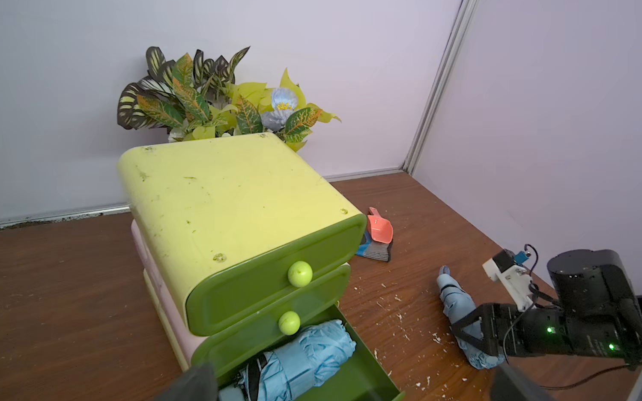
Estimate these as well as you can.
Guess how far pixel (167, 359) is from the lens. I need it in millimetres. Pixel (167, 359) sits about 382 millimetres away.
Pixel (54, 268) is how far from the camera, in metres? Approximately 0.465 metres.
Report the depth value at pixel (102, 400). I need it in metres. I'd estimate 0.341 metres.
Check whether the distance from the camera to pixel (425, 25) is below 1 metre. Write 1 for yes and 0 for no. 1
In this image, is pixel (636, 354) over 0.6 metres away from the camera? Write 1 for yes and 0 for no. 0
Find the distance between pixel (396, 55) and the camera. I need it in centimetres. Somewhere near 72.5 centimetres.
